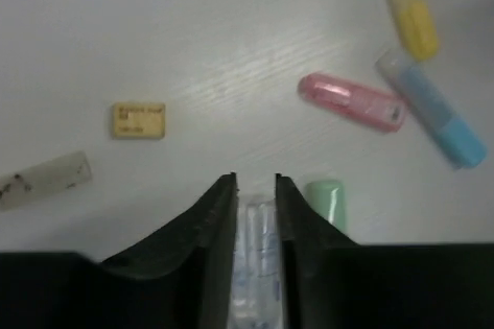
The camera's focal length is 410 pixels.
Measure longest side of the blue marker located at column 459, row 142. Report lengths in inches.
about 4.6 in
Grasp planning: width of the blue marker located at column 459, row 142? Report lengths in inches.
about 1.0 in
